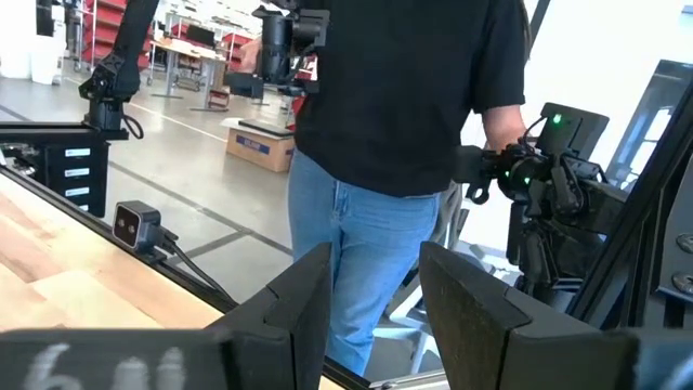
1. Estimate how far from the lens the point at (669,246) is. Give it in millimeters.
roughly 149 millimeters
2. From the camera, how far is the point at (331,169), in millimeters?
roughly 669 millimeters
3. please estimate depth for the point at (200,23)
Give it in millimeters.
roughly 4577 millimeters
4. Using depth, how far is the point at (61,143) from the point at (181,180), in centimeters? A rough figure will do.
roughly 232 centimeters
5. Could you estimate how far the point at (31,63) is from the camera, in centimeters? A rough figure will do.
roughly 392 centimeters
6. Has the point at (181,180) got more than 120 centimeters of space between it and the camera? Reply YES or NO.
YES
